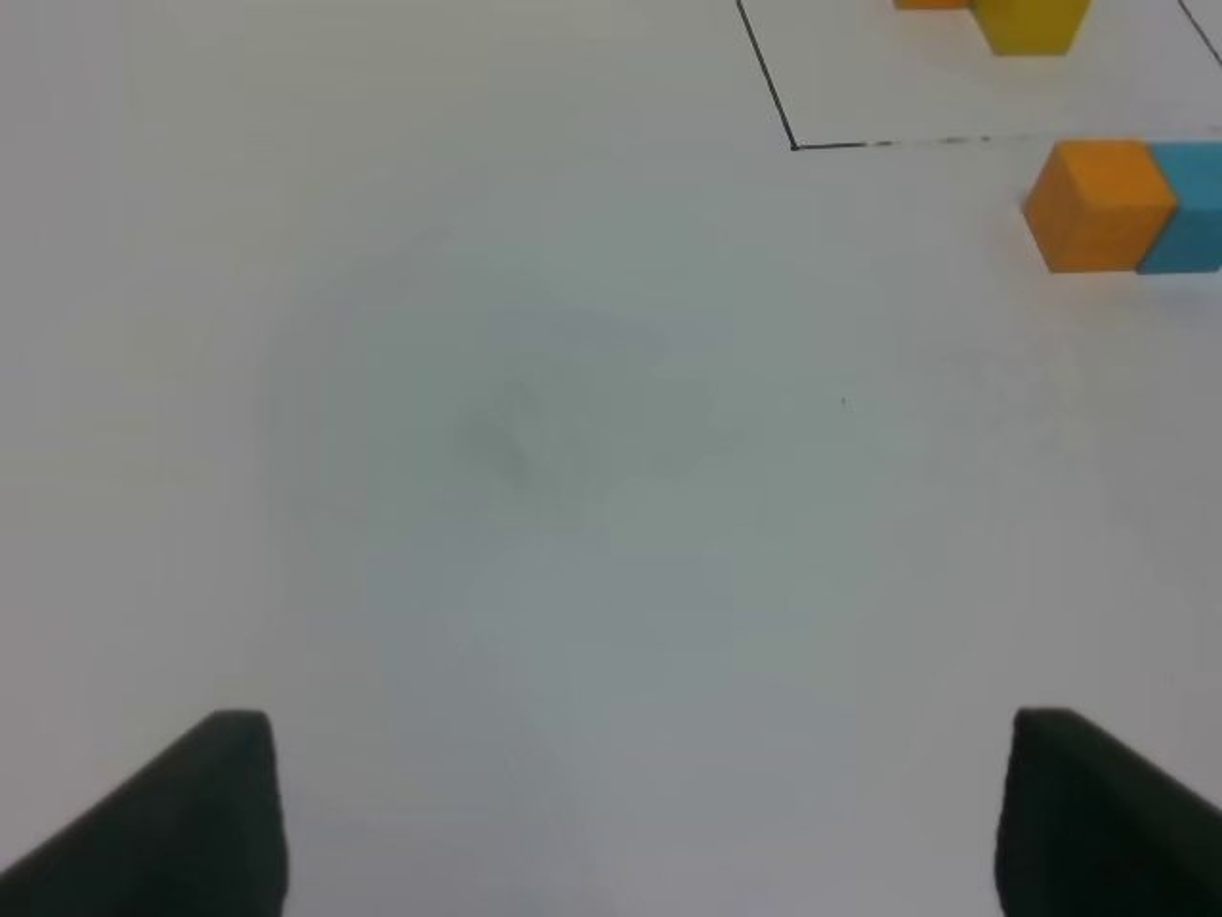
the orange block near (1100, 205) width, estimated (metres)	0.061
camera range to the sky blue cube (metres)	0.485
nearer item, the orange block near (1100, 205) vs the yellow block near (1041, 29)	orange block
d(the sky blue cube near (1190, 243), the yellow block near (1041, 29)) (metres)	0.158
